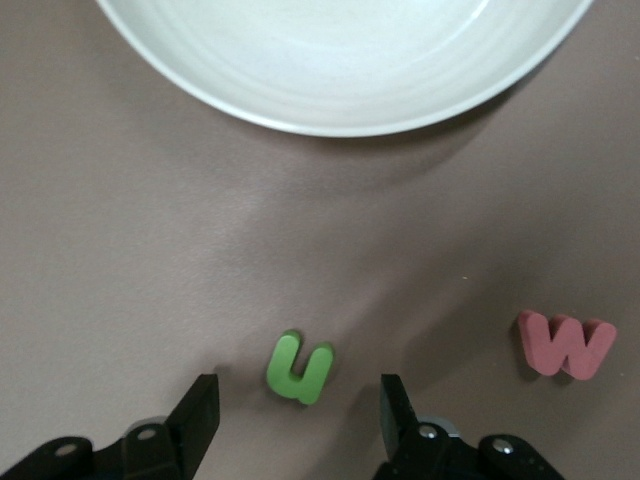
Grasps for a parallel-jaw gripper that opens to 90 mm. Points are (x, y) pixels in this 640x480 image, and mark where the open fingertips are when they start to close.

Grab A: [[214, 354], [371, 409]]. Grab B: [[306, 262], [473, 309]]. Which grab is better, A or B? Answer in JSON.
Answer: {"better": "A", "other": "misses"}

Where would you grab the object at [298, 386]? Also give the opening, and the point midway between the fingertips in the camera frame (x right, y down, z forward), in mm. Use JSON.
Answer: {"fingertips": [[246, 346], [350, 385]], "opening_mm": 46, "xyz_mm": [-10, 50, 161]}

